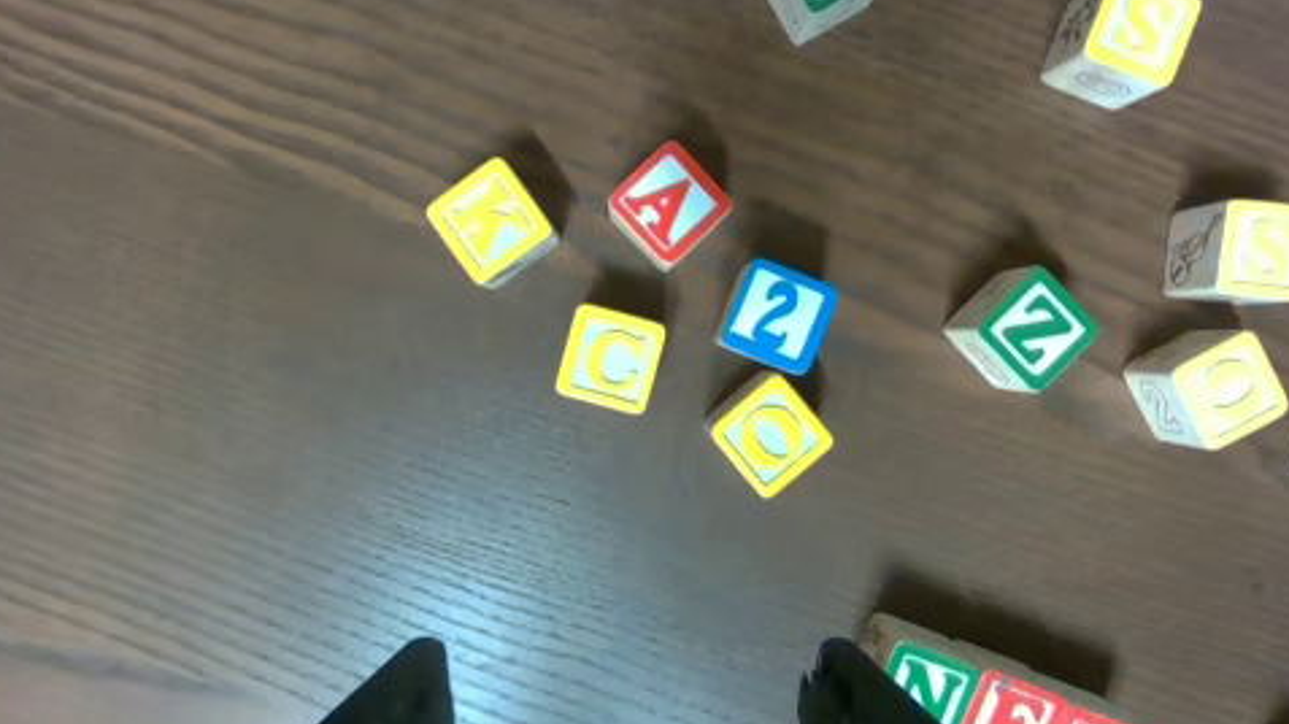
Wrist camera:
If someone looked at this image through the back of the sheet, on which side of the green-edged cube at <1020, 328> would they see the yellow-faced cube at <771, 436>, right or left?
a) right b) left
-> a
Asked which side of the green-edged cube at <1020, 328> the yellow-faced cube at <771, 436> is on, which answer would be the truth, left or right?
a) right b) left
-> b
